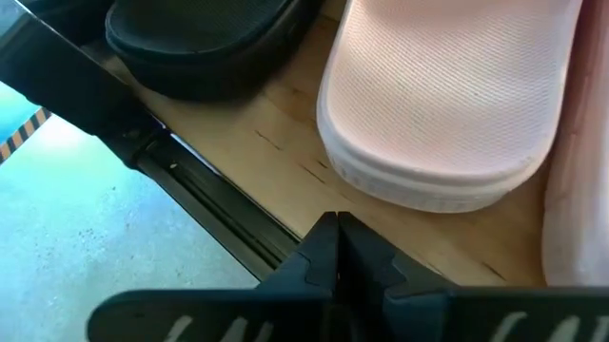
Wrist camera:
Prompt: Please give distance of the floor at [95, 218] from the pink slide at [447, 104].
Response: 53.8 inches

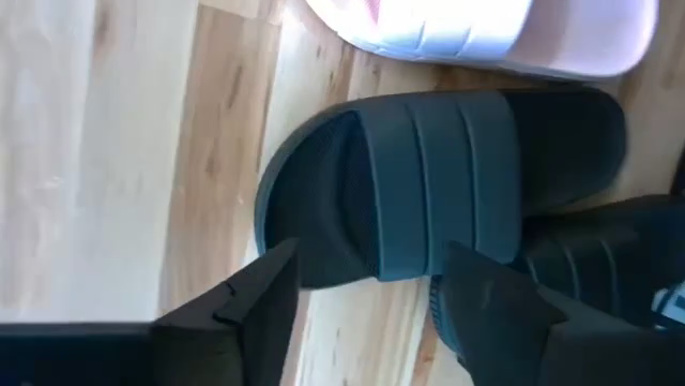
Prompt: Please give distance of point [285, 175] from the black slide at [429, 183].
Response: 2.9 inches

